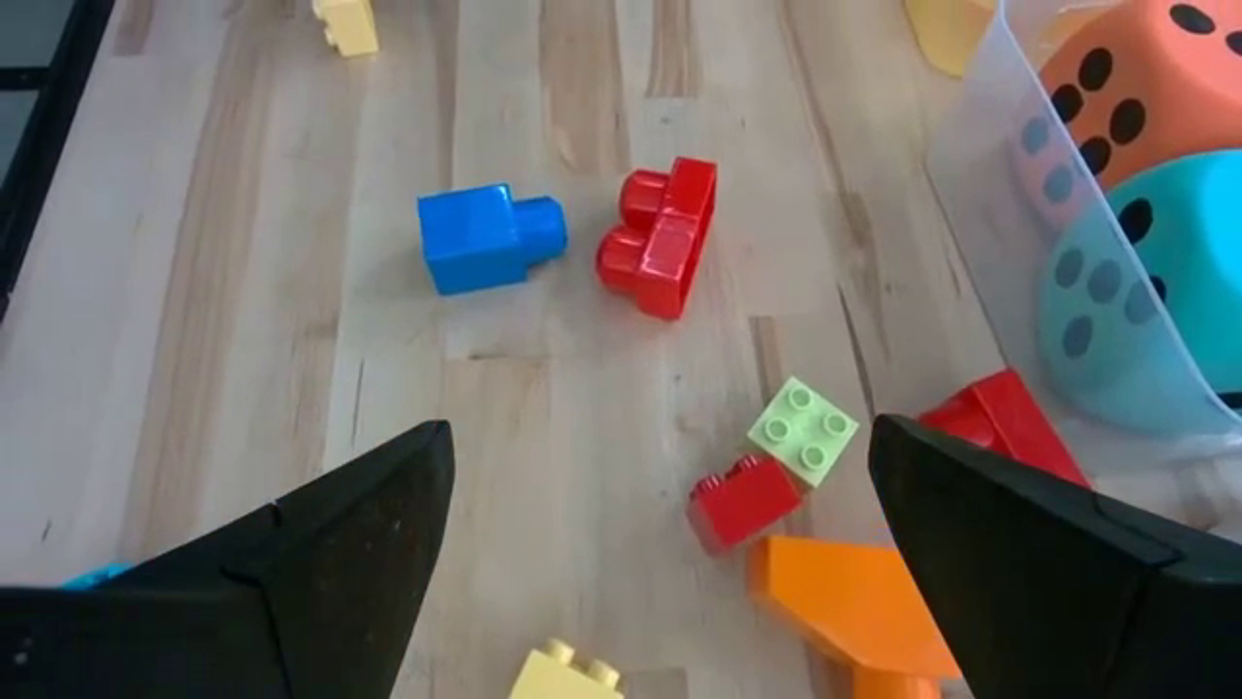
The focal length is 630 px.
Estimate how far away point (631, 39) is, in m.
0.344
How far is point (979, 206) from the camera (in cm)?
27.9
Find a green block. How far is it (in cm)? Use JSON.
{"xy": [804, 430], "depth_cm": 23.7}
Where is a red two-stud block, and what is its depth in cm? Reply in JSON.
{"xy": [990, 416], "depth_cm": 23.2}
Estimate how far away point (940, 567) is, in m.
0.089
